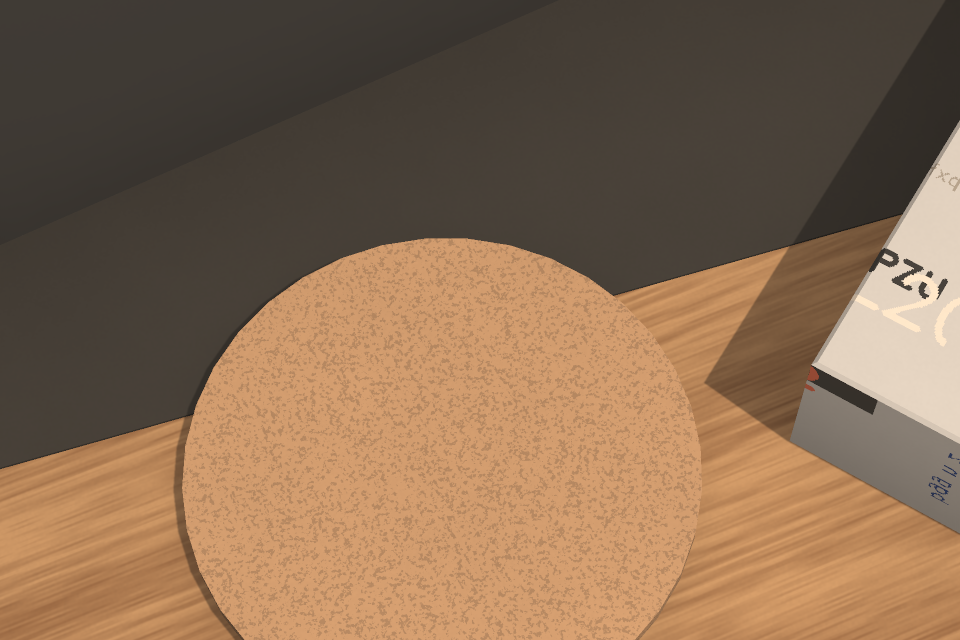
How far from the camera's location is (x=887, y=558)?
1.413 feet

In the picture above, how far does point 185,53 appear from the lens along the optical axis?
0.437 meters

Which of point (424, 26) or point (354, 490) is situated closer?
point (354, 490)

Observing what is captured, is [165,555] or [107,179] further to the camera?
[107,179]

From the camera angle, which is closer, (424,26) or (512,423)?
(512,423)

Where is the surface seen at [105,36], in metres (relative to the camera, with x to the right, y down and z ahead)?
(-0.072, -0.055, 0.420)

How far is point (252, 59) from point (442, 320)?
67mm

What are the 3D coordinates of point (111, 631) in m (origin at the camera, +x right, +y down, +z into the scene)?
(-0.072, 0.061, 0.427)

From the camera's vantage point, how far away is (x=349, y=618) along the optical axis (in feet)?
1.386

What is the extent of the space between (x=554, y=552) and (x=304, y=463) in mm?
53

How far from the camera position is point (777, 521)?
1.426ft

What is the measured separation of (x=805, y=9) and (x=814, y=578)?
133 mm

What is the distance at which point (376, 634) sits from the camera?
16.57 inches

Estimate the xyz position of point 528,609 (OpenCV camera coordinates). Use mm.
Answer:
(9, 56, 423)

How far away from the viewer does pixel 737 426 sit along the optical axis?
444mm

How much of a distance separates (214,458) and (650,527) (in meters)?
0.088

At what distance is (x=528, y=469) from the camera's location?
17.14 inches

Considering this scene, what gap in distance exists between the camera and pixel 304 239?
18.24 inches

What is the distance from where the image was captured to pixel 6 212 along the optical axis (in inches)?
17.90

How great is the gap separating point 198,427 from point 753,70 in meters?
0.145

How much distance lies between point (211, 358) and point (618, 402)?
8.5 centimetres
